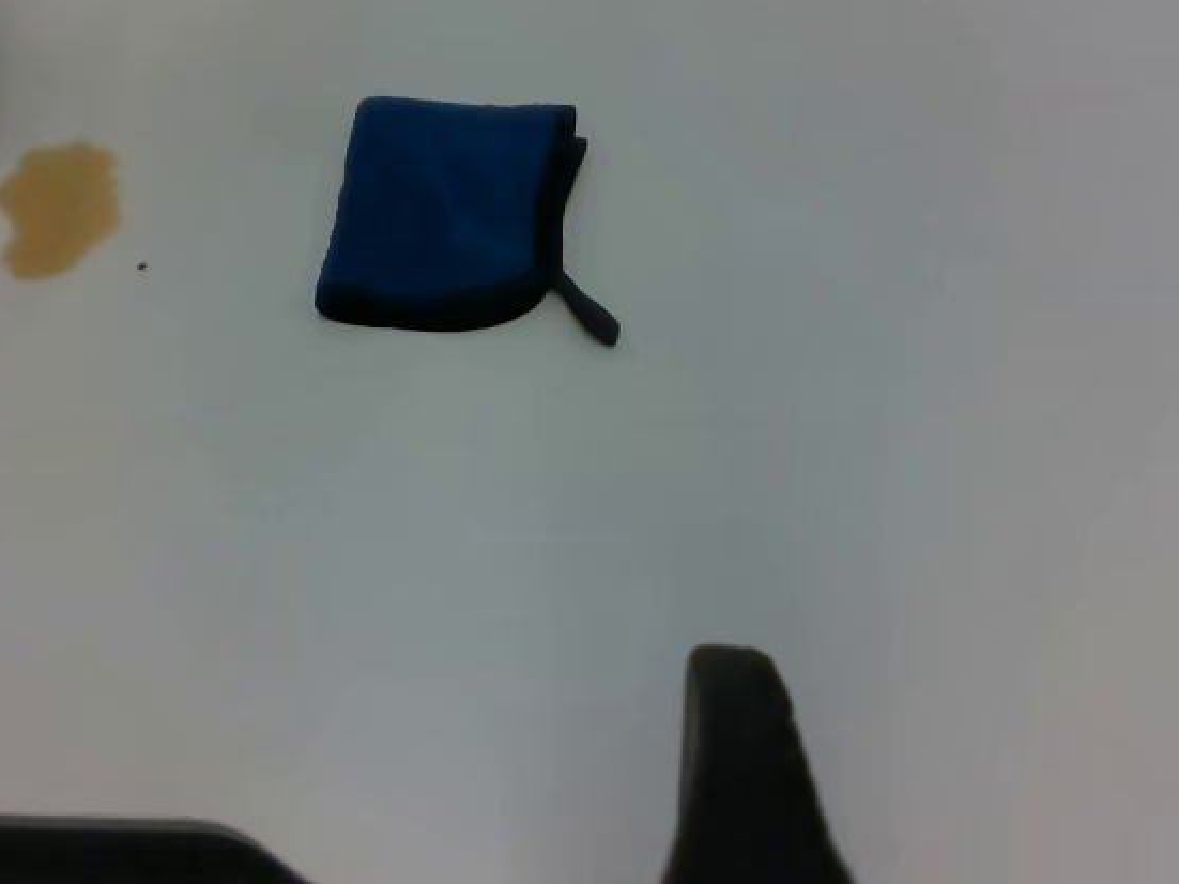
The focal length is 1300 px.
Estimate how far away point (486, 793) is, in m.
0.462
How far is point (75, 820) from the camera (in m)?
0.461
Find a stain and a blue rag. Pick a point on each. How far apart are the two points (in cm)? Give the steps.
Stain: at (58, 197), depth ≈ 61.3 cm
Blue rag: at (454, 197), depth ≈ 59.0 cm
Gap across the image ≈ 18.6 cm
Depth gap = 61.3 - 59.0 = 2.3 cm
Straight-line distance = √(gap across the image² + depth gap²) = √(18.6² + 2.3²) = 18.7 cm
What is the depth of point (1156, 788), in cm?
45.4
